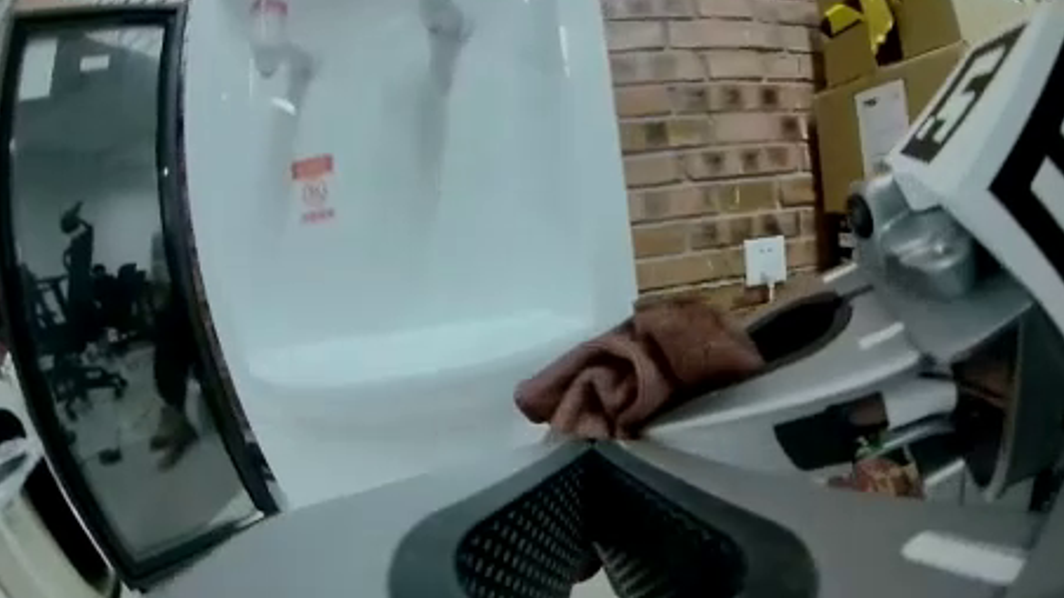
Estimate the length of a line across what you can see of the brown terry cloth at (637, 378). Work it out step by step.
True size: about 3.3 cm
Endpoints: (612, 329), (655, 413)
Apparent size = sqrt((655 - 612)^2 + (413 - 329)^2) = 94 px
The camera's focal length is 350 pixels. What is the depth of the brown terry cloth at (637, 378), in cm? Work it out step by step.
Depth = focal length * true size / apparent size = 350 * 3.3 / 94 = 12.3 cm
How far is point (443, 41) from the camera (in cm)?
20.1
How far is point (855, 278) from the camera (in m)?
0.121
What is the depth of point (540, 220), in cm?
21.9
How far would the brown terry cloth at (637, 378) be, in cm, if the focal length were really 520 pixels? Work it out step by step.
Depth = focal length * true size / apparent size = 520 * 3.3 / 94 = 18.3 cm
